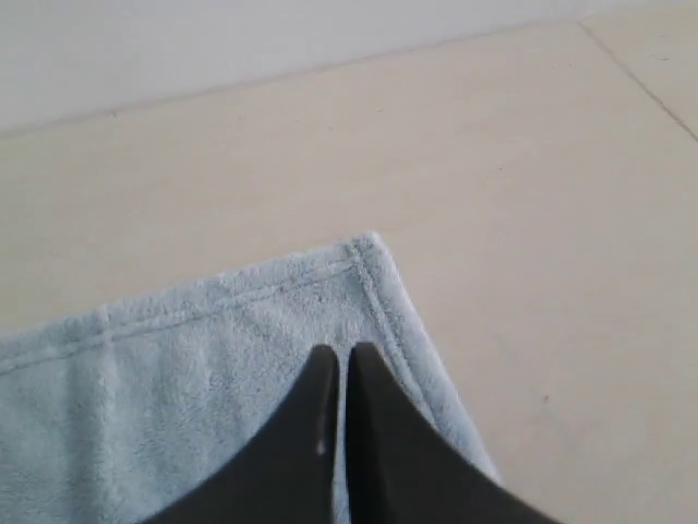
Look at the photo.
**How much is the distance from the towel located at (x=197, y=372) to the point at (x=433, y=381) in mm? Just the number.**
112

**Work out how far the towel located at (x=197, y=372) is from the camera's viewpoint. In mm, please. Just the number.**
258

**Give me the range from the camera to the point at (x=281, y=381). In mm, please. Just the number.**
254

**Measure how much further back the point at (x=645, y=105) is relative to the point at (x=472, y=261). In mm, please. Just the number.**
76

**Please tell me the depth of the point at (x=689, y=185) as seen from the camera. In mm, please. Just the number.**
326

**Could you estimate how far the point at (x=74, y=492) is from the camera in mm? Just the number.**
228

